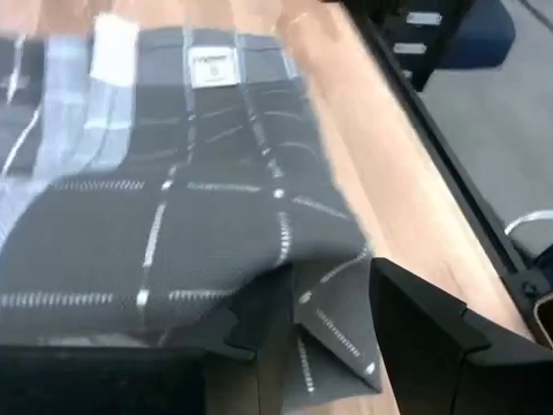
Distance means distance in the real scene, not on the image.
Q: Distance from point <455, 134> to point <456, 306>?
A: 154.5 centimeters
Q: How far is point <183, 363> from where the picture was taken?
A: 3.5 centimeters
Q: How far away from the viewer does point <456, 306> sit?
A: 7.3 centimeters
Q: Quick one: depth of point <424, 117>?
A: 26.3 centimeters
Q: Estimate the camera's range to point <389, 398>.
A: 14.8 centimeters
